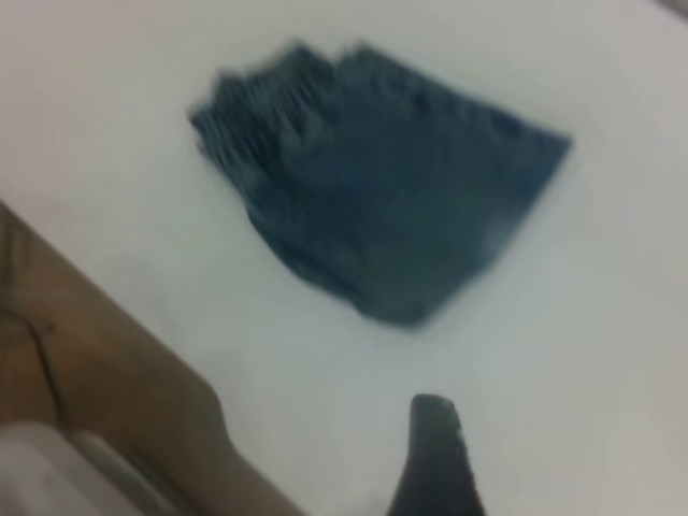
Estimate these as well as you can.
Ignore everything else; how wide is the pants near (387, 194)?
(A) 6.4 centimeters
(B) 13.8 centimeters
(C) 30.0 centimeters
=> (C) 30.0 centimeters
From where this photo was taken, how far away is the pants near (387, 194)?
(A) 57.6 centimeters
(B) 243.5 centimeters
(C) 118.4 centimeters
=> (A) 57.6 centimeters
